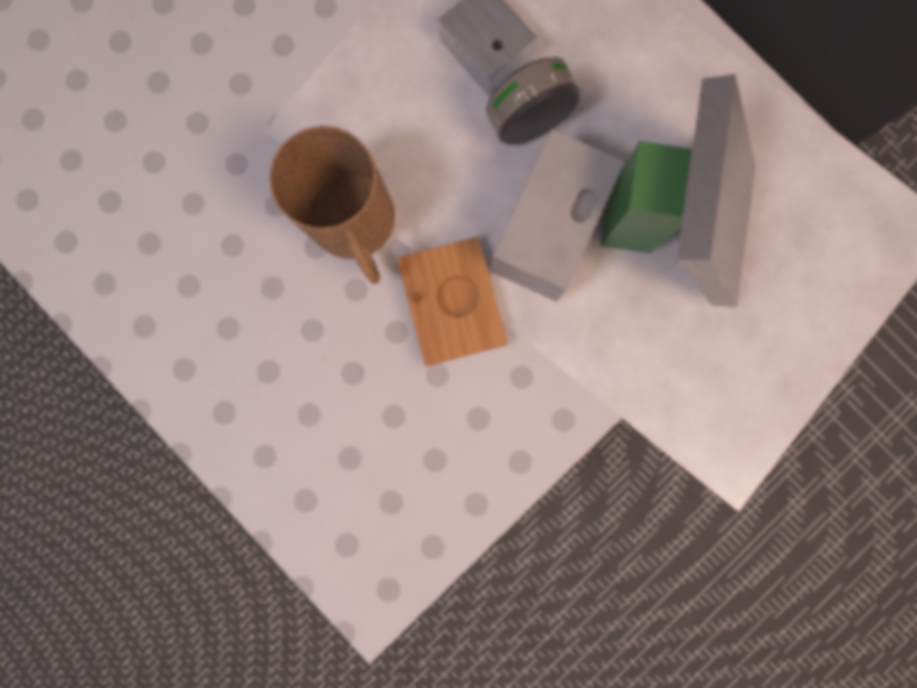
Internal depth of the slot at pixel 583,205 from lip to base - 1.1 cm
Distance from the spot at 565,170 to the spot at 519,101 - 7.0 cm
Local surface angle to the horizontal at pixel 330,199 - 1°
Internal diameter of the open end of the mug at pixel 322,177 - 8.3 cm
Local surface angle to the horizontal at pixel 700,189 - 30°
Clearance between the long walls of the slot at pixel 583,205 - 1.7 cm
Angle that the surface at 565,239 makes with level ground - 0°
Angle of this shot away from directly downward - 6°
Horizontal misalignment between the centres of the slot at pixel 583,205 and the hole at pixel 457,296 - 13.2 cm
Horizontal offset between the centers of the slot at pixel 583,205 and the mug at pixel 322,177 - 21.8 cm
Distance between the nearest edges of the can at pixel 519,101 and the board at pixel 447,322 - 8.9 cm
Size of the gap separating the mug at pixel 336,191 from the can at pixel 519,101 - 11.3 cm
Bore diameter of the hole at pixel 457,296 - 4.0 cm
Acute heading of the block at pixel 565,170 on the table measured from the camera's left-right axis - 65°
